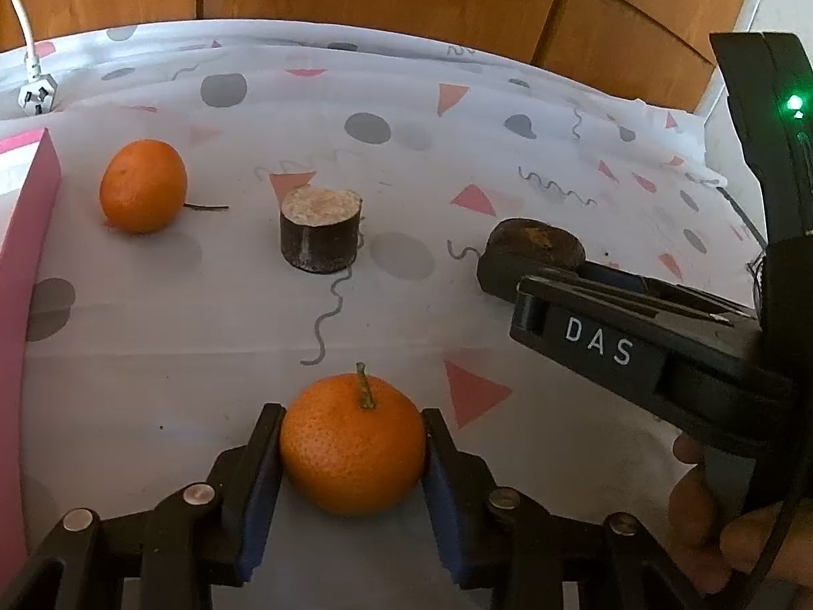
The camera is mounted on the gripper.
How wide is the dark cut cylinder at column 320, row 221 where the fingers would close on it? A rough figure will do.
0.03 meters.
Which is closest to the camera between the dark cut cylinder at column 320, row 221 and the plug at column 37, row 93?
The dark cut cylinder.
